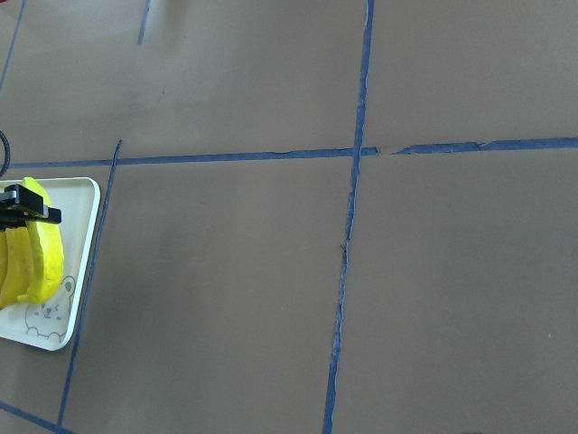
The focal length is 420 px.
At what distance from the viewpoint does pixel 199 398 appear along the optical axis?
0.499 metres

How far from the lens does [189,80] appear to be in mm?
627

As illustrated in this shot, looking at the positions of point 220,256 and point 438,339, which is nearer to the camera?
point 438,339

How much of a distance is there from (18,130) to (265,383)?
0.703 metres

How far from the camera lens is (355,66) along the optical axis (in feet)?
1.651

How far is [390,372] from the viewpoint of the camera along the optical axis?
0.410m

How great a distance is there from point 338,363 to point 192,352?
191 mm

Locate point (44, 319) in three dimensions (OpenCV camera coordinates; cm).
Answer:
(-38.4, 16.3, 65.1)

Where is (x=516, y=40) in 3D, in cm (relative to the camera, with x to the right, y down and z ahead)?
(23.1, -17.9, 42.5)

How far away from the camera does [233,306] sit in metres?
0.506

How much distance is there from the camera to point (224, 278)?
521 mm

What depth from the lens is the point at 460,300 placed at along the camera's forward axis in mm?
396

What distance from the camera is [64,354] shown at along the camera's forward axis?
0.617 m

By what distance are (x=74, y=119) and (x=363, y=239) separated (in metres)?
0.573

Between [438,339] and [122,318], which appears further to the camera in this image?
[122,318]

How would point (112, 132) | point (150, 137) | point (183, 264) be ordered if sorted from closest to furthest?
point (183, 264) < point (150, 137) < point (112, 132)

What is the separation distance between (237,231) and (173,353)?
0.571 ft

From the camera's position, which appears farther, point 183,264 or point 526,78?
point 183,264

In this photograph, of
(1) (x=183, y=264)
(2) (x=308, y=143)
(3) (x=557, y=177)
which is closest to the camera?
(3) (x=557, y=177)

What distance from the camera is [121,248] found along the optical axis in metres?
0.614

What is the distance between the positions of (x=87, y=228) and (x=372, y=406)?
1.625 feet

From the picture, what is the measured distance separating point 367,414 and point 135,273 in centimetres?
36.4

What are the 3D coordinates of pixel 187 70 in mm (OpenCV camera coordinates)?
(-156, -220, 633)
